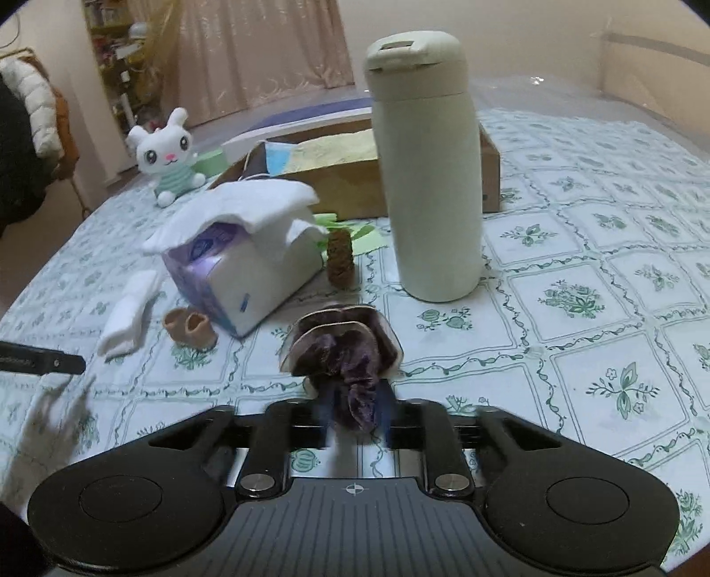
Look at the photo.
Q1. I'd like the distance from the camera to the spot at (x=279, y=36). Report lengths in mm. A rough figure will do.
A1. 1530

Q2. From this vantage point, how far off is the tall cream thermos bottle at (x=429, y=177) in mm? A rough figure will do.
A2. 178

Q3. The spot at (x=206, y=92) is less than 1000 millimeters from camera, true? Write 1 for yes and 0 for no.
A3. 0

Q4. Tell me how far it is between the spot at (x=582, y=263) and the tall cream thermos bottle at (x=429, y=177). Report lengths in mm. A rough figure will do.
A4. 160

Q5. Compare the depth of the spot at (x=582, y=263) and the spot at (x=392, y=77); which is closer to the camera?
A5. spot at (x=392, y=77)

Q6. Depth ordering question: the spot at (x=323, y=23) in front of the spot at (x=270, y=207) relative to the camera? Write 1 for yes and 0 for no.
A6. 0

